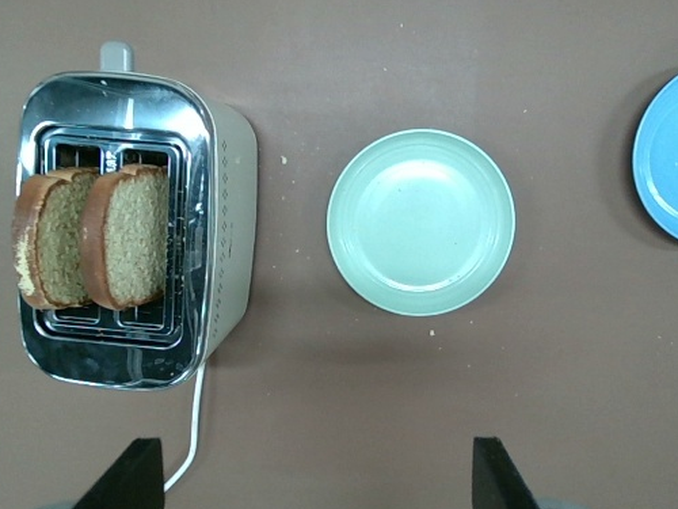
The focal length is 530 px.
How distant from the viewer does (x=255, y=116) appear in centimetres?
56.8

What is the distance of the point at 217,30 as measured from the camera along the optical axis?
55.6cm

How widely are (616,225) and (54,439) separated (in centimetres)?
69.6

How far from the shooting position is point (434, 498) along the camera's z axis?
0.626 metres

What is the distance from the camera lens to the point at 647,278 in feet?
1.883

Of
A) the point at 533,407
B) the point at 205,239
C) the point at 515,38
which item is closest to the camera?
the point at 205,239

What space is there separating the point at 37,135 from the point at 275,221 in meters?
0.250

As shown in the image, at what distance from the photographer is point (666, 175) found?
54.7cm

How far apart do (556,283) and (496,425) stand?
18.0 cm

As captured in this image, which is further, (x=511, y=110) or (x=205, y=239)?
(x=511, y=110)

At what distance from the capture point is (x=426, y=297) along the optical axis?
576 millimetres

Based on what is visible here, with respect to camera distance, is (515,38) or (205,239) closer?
(205,239)

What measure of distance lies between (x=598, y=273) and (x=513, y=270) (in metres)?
0.095

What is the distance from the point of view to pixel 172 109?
392mm

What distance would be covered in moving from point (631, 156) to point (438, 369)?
0.315m

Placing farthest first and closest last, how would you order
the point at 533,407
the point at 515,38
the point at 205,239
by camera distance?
the point at 533,407 → the point at 515,38 → the point at 205,239

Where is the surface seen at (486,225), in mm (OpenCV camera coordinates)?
(159, -31, 562)

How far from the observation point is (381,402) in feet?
2.003

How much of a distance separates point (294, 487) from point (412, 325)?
245mm

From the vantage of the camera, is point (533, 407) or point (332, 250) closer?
point (332, 250)

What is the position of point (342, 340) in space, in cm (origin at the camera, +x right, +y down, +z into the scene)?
(0.4, 9.7, 60.1)

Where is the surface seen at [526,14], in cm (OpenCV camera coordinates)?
(19.6, -25.1, 53.9)

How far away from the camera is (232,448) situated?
62.8cm
